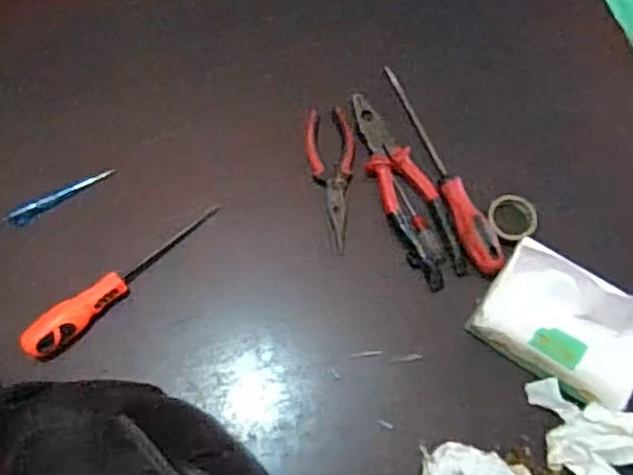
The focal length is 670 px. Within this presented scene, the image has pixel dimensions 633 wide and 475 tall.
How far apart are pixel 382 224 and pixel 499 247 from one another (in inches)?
4.43

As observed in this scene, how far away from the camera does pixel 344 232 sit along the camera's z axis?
26.24 inches

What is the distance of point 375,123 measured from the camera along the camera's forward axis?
0.690 metres

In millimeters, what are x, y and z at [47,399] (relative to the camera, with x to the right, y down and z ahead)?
(-169, 102, 419)

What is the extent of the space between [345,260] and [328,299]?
42 mm

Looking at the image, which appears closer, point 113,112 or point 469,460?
point 469,460

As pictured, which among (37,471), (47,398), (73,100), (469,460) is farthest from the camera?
(73,100)

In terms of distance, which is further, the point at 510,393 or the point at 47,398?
the point at 510,393

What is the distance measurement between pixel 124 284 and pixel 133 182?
128mm

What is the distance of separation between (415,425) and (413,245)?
168 millimetres

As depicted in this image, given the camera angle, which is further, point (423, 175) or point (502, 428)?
point (423, 175)

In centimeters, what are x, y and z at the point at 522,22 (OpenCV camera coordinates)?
(23.8, -24.8, 78.5)

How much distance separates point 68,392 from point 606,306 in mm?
414

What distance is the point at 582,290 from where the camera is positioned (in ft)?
1.828

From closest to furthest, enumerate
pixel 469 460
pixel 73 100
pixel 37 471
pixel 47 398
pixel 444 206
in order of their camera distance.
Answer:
pixel 37 471, pixel 47 398, pixel 469 460, pixel 444 206, pixel 73 100

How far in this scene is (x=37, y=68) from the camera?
743 millimetres

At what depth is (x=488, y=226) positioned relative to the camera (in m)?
0.647

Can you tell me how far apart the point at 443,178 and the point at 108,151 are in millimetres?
354

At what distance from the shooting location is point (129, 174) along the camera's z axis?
713mm

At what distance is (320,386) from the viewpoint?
24.43 inches

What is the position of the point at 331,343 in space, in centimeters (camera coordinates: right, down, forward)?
(1.4, 10.0, 63.4)

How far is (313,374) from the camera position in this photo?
0.624 metres

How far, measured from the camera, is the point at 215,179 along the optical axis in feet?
2.402
